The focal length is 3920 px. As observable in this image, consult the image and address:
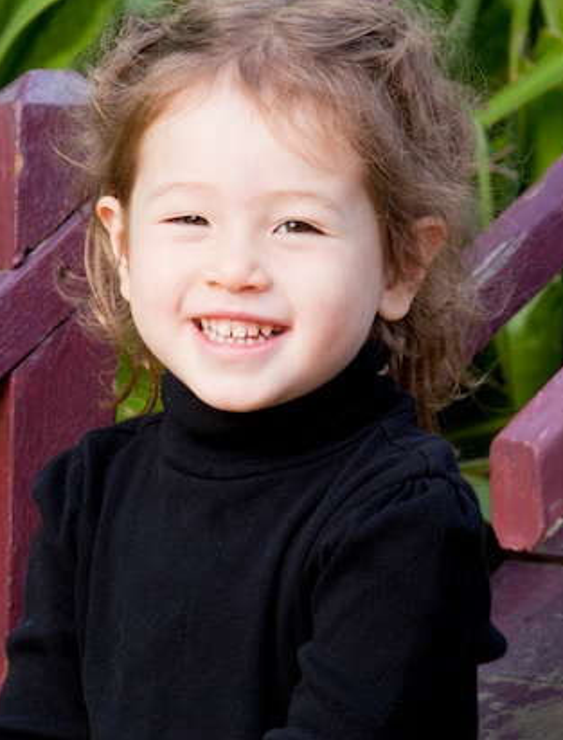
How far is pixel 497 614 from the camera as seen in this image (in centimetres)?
540

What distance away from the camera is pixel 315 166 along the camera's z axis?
3562 millimetres

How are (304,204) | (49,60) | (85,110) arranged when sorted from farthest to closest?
1. (49,60)
2. (85,110)
3. (304,204)

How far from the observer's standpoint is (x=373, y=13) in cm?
389

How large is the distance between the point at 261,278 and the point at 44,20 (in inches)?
84.3

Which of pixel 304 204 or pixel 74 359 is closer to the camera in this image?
pixel 304 204

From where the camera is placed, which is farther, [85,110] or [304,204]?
[85,110]

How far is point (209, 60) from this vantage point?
12.1 feet

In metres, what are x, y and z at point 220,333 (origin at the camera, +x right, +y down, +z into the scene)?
(-0.06, -0.03, 3.57)

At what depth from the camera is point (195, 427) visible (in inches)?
147

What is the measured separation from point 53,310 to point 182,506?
0.64 metres

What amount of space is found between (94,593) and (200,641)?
240 millimetres

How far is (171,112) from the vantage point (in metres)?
3.70

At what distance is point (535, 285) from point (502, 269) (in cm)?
11

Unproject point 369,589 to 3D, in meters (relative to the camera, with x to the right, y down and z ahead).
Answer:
(0.08, 0.19, 3.36)

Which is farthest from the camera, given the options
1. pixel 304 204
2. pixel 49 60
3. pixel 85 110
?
pixel 49 60

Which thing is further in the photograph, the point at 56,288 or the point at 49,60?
the point at 49,60

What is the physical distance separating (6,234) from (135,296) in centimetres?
51

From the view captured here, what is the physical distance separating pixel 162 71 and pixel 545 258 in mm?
1336

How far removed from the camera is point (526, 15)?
6.72 metres

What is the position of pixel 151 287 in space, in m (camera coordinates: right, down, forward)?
(-0.12, -0.08, 3.66)

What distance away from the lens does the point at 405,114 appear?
12.5 ft

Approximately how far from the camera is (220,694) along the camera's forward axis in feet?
11.7
